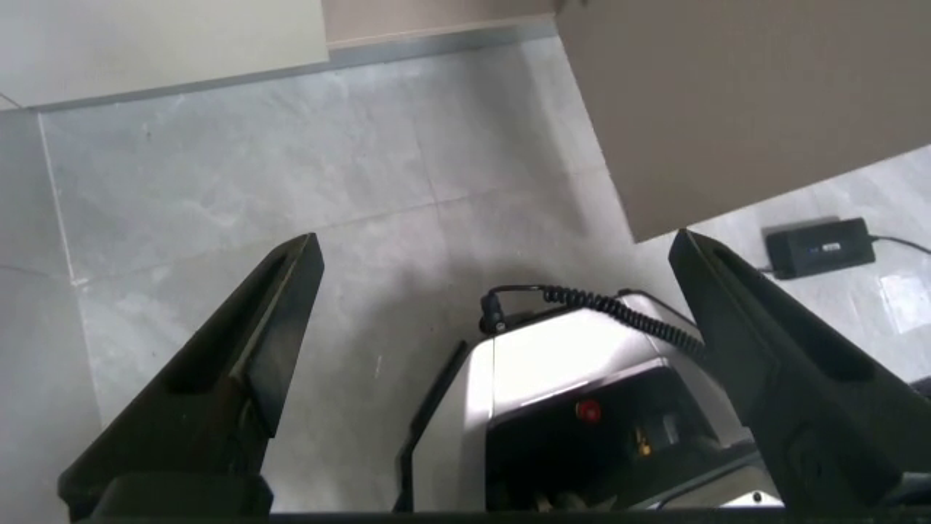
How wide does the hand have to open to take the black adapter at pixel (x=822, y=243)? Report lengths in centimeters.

8.4 centimeters

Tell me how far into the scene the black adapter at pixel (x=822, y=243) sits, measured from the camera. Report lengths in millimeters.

875 millimeters

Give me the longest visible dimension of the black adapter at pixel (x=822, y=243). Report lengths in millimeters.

203 millimeters

